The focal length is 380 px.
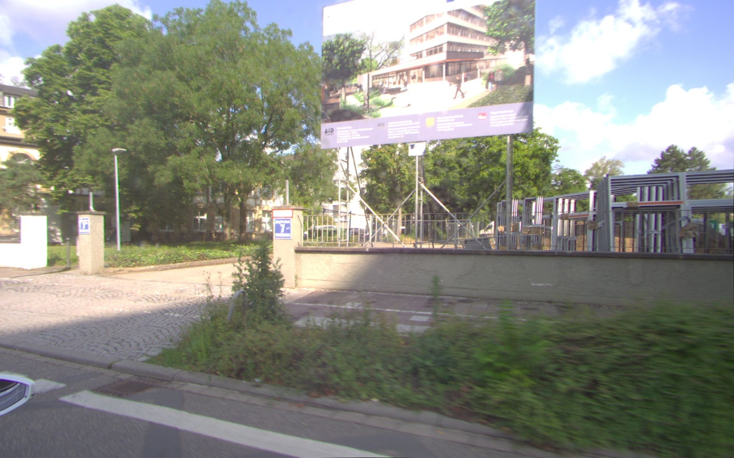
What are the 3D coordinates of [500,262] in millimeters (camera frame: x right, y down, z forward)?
(2703, 519, 7626)

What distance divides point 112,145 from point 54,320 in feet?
55.0

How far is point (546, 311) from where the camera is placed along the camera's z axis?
686 centimetres

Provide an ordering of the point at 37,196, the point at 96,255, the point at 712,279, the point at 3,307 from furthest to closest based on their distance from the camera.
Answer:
the point at 37,196 > the point at 96,255 > the point at 3,307 > the point at 712,279

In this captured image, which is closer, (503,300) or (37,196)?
(503,300)

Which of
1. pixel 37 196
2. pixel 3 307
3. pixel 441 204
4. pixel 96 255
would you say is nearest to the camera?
pixel 3 307

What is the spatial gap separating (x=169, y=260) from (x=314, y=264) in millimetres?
7862

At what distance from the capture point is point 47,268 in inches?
541

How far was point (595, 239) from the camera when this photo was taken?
828 cm

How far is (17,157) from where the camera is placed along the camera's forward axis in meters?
23.5

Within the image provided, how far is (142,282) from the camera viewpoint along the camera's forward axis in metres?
11.1

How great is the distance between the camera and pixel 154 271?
13303 mm

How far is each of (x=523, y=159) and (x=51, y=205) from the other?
114 ft

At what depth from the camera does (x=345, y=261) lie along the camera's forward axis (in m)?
8.89

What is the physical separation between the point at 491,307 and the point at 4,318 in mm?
9287

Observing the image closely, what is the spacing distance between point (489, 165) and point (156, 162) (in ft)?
80.3

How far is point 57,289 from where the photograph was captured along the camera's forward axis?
9827 mm

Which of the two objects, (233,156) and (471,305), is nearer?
(471,305)

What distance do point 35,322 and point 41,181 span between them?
23347 millimetres

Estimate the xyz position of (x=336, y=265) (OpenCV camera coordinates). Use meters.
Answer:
(-0.74, 0.67, 8.99)

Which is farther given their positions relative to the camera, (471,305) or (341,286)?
(341,286)

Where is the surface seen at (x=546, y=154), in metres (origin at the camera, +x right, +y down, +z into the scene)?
(14.05, -6.22, 29.52)

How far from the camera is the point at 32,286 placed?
34.3 feet
